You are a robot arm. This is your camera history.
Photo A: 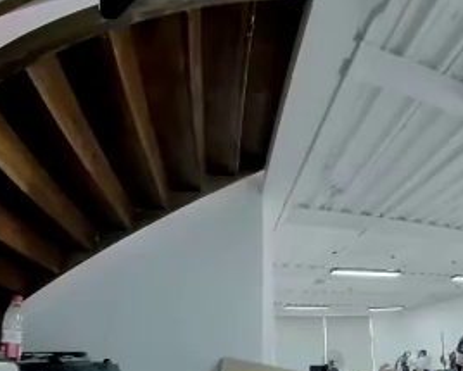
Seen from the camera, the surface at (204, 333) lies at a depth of 1.43 m.
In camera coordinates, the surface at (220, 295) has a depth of 1.58 m.
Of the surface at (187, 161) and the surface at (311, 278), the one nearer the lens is the surface at (187, 161).
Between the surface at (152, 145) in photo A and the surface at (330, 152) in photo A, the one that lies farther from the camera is the surface at (330, 152) in photo A.
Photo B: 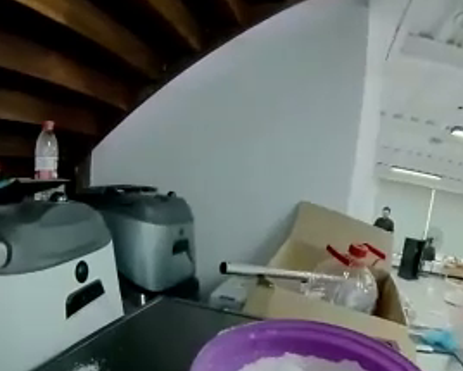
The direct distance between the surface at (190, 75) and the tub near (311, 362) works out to 1.67 m.
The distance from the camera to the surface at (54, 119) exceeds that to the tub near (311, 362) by 1.33 m.
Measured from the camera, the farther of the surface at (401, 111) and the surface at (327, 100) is the surface at (401, 111).
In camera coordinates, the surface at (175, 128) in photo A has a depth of 1.43 m.
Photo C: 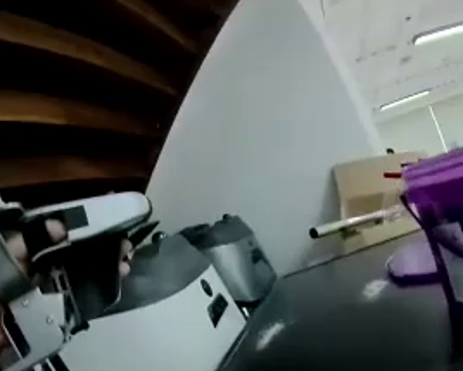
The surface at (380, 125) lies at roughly 5.56 m from the camera.
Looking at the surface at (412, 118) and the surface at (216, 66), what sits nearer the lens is the surface at (216, 66).
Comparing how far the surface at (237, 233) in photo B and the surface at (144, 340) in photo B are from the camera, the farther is the surface at (237, 233) in photo B.
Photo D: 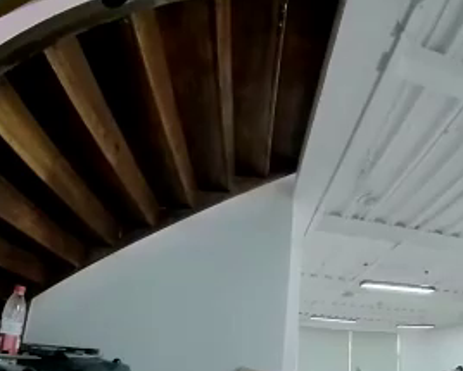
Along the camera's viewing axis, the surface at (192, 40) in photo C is 1.64 m out.
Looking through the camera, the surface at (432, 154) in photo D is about 1.63 m away.
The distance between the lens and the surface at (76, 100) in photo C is 1.26 m.
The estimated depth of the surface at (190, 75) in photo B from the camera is 1.61 m.
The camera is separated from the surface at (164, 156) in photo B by 1.66 m.
